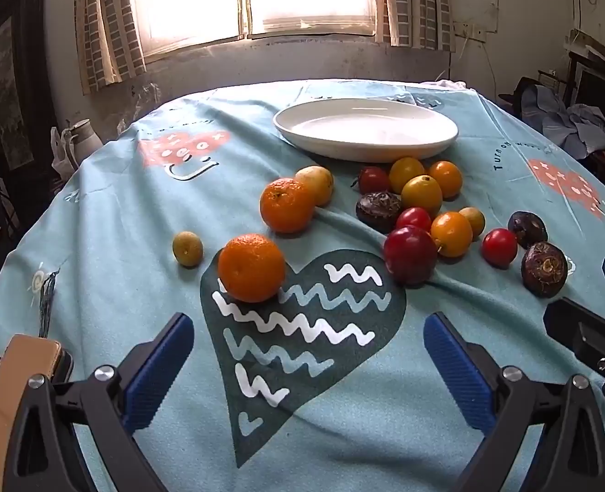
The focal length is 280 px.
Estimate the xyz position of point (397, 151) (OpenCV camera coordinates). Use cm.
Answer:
(9.7, -9.6, 26.7)

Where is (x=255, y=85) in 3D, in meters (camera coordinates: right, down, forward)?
(-0.133, -0.444, 0.691)

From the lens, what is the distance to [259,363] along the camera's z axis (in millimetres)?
153

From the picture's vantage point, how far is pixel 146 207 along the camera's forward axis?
0.895ft

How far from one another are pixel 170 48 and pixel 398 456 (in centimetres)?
142.1

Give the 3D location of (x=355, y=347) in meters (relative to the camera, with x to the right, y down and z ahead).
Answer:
(0.031, 0.060, 0.156)

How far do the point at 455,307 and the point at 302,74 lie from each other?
1185mm

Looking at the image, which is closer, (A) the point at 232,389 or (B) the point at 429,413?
(B) the point at 429,413

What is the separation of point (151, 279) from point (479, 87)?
151.6cm

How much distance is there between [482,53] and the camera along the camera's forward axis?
0.915 meters

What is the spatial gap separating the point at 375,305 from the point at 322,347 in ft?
0.152

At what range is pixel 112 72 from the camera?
0.784m

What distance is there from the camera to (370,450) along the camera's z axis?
4.28 inches

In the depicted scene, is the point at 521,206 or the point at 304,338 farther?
the point at 521,206

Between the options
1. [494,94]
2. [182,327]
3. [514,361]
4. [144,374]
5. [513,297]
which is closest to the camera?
[144,374]

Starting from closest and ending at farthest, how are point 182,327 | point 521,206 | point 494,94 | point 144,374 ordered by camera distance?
point 144,374 → point 182,327 → point 521,206 → point 494,94

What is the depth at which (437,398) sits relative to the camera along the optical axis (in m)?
0.124

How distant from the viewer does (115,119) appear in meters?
1.063

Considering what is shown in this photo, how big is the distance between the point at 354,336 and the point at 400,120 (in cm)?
39.0

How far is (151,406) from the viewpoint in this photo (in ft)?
0.229

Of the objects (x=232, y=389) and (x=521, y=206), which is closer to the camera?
(x=232, y=389)

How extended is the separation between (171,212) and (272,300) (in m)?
0.154

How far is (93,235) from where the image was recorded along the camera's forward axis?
0.228 meters
